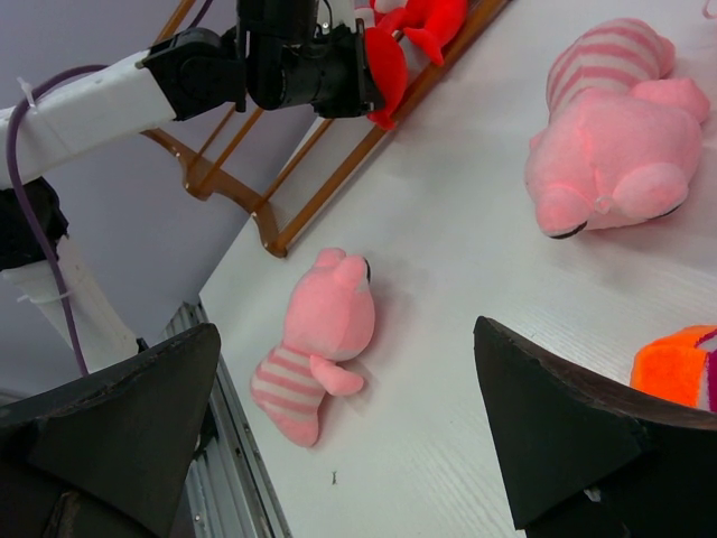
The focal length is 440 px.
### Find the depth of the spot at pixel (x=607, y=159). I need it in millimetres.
279 millimetres

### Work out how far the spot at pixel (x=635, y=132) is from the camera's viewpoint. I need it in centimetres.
27.3 centimetres

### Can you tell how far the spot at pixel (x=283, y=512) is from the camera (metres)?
0.441 metres

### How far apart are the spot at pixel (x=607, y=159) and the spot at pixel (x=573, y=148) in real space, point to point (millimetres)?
23 millimetres

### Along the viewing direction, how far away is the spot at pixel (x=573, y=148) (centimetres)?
29.2 centimetres

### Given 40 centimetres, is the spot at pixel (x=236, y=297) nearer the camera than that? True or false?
False

